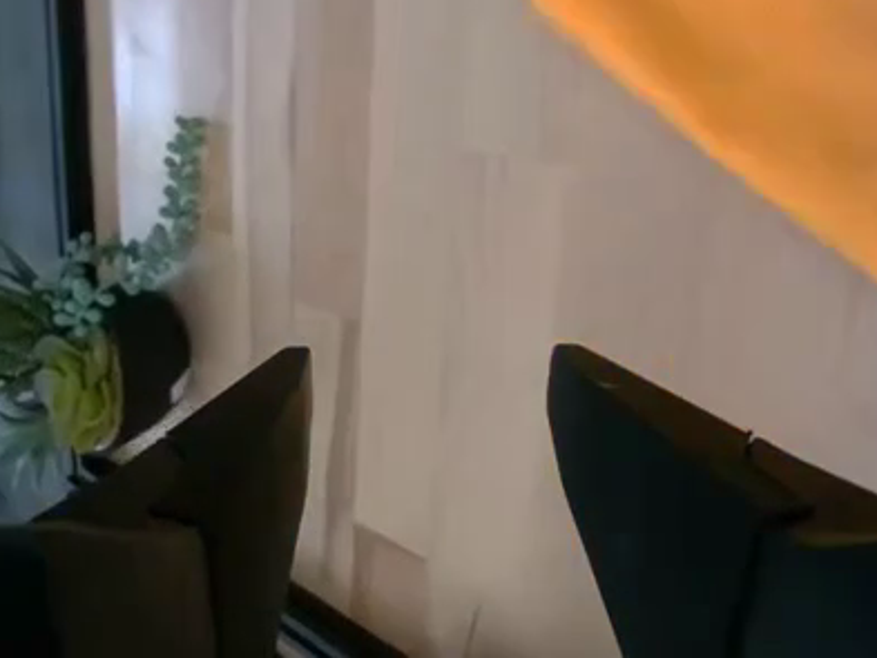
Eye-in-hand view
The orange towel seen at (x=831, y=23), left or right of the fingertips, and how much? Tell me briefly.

Approximately 12.3 centimeters right.

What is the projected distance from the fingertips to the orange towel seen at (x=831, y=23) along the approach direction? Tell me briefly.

About 11.7 centimeters, forward only.

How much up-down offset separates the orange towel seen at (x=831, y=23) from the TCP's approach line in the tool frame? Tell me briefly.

Approximately 5.0 centimeters up.

